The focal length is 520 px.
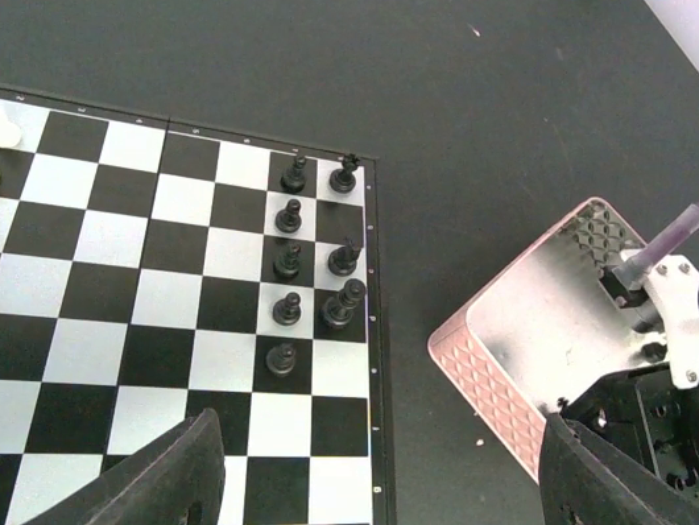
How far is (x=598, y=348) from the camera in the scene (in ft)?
1.194

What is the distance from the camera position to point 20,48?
339 millimetres

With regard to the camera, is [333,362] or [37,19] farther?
[37,19]

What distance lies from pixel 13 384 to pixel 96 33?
0.801 feet

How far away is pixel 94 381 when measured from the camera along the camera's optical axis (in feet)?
0.825

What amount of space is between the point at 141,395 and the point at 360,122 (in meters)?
0.248

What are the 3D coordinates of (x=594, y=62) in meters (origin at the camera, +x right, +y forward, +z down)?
(0.261, 0.535, -0.213)

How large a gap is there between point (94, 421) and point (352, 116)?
26.8 cm

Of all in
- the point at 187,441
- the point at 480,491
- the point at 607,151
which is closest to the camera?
the point at 187,441

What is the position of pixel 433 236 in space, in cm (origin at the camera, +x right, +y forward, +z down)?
(6.0, 36.9, -1.8)

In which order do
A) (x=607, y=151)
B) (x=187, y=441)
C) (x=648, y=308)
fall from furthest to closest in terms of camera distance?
(x=607, y=151) > (x=648, y=308) > (x=187, y=441)

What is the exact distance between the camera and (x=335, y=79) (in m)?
0.409

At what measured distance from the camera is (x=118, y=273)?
0.911ft

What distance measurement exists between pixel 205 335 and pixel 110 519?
0.726ft

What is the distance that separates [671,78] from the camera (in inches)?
22.50

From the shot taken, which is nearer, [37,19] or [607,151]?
[37,19]

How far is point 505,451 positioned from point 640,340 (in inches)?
6.02

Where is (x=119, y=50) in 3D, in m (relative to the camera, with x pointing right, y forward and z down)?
(-0.156, 0.361, -0.144)

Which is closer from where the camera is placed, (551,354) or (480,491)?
(480,491)

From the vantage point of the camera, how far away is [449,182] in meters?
0.396

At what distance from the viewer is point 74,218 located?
0.933 ft

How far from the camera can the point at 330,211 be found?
334 mm

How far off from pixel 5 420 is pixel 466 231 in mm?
294
